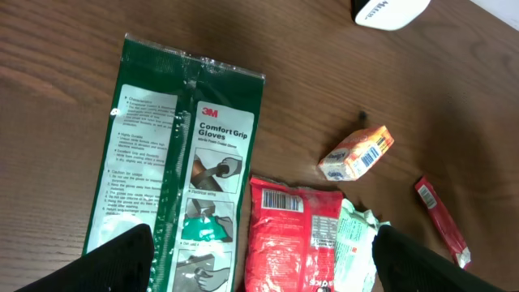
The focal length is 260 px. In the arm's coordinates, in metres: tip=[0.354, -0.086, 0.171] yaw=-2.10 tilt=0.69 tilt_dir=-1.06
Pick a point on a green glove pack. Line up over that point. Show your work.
Green glove pack: at (184, 113)
Spot straight below the gripper: (191, 203)
Error right in the picture ~ -0.011 m
Error up in the picture ~ 0.085 m
Picture right, in the arm's axes = (cos(yaw), sin(yaw)) = (cos(-2.10), sin(-2.10)) = (-0.505, -0.863)
Picture up, in the arm's axes = (-sin(yaw), cos(yaw)) = (0.863, -0.505)
Move = error right * picture right + error up * picture up = -0.011 * (-0.505, -0.863) + 0.085 * (0.863, -0.505) = (0.079, -0.033) m
Target = tip + move = (0.354, -0.086) + (0.079, -0.033) = (0.433, -0.119) m
Distance to move = sqrt(0.079**2 + (-0.033)**2) = 0.086 m
Lined up before the move (within 0.02 m)? 0.086 >= 0.02, so no
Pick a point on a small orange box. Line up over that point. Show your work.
Small orange box: at (361, 149)
Spot straight below the gripper: (191, 203)
Error right in the picture ~ 0.168 m
Error up in the picture ~ 0.055 m
Picture right, in the arm's axes = (cos(yaw), sin(yaw)) = (cos(-2.10), sin(-2.10)) = (-0.505, -0.863)
Picture up, in the arm's axes = (-sin(yaw), cos(yaw)) = (0.863, -0.505)
Move = error right * picture right + error up * picture up = 0.168 * (-0.505, -0.863) + 0.055 * (0.863, -0.505) = (-0.037, -0.173) m
Target = tip + move = (0.354, -0.086) + (-0.037, -0.173) = (0.317, -0.259) m
Distance to move = sqrt((-0.037)**2 + (-0.173)**2) = 0.177 m
Lined up before the move (within 0.02 m)? 0.177 >= 0.02, so no
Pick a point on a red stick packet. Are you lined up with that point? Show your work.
Red stick packet: at (439, 213)
Spot straight below the gripper: (191, 203)
Error right in the picture ~ 0.341 m
Error up in the picture ~ -0.022 m
Picture right, in the arm's axes = (cos(yaw), sin(yaw)) = (cos(-2.10), sin(-2.10)) = (-0.505, -0.863)
Picture up, in the arm's axes = (-sin(yaw), cos(yaw)) = (0.863, -0.505)
Move = error right * picture right + error up * picture up = 0.341 * (-0.505, -0.863) + (-0.022) * (0.863, -0.505) = (-0.191, -0.283) m
Target = tip + move = (0.354, -0.086) + (-0.191, -0.283) = (0.163, -0.369) m
Distance to move = sqrt((-0.191)**2 + (-0.283)**2) = 0.341 m
Lined up (within 0.02 m)? 0.341 >= 0.02, so no
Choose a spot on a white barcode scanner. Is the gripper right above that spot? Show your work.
White barcode scanner: at (383, 15)
Spot straight below the gripper: (191, 203)
Error right in the picture ~ 0.231 m
Error up in the picture ~ 0.239 m
Picture right, in the arm's axes = (cos(yaw), sin(yaw)) = (cos(-2.10), sin(-2.10)) = (-0.505, -0.863)
Picture up, in the arm's axes = (-sin(yaw), cos(yaw)) = (0.863, -0.505)
Move = error right * picture right + error up * picture up = 0.231 * (-0.505, -0.863) + 0.239 * (0.863, -0.505) = (0.090, -0.320) m
Target = tip + move = (0.354, -0.086) + (0.090, -0.320) = (0.444, -0.406) m
Distance to move = sqrt(0.090**2 + (-0.320)**2) = 0.332 m
Lined up (within 0.02 m)? 0.332 >= 0.02, so no
